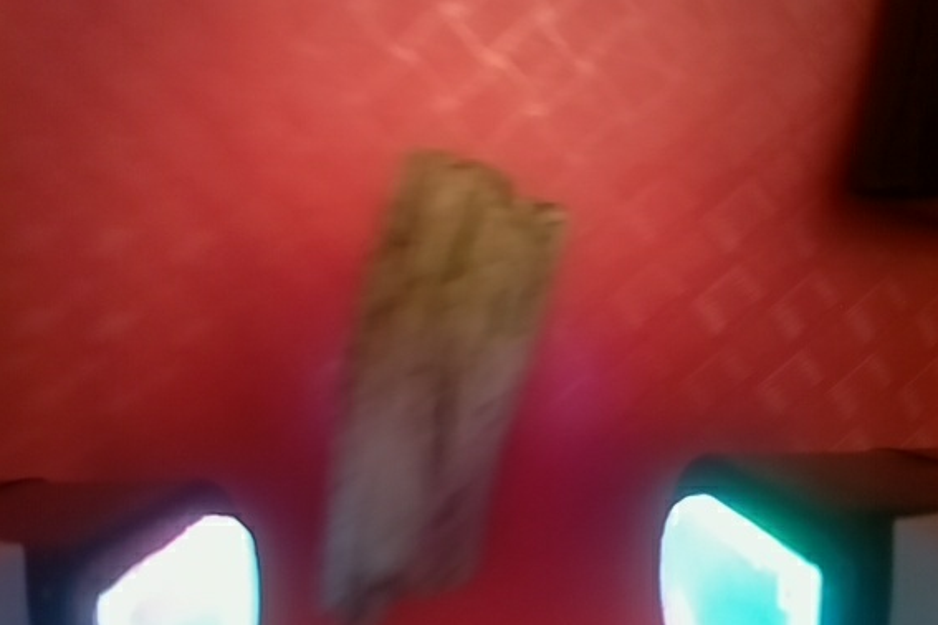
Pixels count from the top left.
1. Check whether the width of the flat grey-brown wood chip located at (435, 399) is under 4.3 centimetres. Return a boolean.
True
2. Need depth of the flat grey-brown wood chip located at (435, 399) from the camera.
7.3 centimetres or so.
